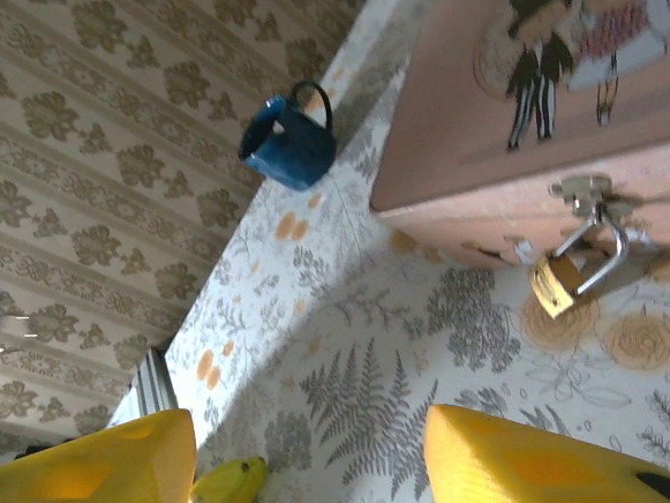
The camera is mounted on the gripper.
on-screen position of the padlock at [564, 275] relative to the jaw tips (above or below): above
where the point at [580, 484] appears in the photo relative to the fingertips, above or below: below
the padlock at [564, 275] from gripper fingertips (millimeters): 187
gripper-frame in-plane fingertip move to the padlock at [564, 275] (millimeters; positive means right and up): 131, -31
